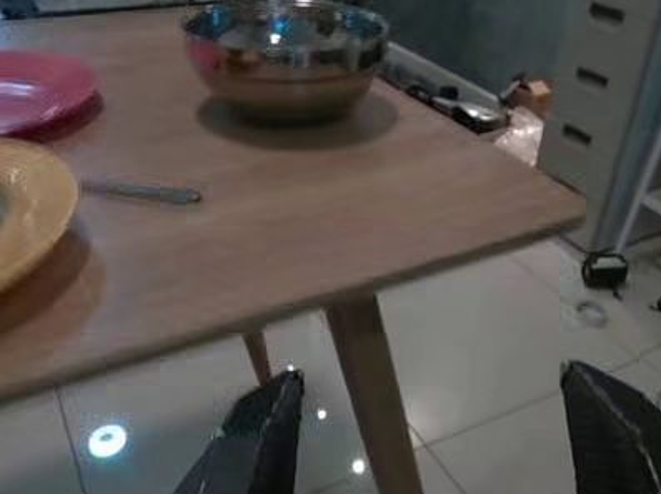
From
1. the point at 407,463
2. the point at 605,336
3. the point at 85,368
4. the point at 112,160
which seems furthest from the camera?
the point at 605,336

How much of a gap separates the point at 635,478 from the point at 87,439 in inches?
47.95

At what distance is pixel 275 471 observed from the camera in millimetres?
83

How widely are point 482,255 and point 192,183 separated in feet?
0.67

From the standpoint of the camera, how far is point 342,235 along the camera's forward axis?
419mm

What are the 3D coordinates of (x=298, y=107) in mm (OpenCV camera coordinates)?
(-23, -108, 545)

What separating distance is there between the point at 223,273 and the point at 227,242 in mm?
35

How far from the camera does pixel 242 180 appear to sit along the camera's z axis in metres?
0.48

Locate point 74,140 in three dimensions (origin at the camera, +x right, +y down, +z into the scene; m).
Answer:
(-0.192, -0.079, 0.534)

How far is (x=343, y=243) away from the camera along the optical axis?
411mm

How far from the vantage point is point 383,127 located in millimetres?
565

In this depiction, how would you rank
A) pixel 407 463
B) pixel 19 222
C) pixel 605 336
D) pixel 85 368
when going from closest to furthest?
pixel 85 368, pixel 19 222, pixel 407 463, pixel 605 336

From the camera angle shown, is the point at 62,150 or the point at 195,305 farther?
the point at 62,150

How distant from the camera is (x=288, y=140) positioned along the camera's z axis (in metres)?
0.54

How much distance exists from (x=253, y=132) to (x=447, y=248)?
0.22 meters

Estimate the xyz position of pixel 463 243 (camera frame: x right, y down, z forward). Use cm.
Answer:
(8.2, -0.2, 41.1)

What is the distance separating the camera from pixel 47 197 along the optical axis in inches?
16.08

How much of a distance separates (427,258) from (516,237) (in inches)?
2.59

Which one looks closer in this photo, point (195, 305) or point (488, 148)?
point (195, 305)

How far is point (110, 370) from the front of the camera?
1.061ft

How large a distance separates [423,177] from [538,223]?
0.09 metres

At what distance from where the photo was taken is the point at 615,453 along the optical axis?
8.1 cm

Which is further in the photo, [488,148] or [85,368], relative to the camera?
[488,148]
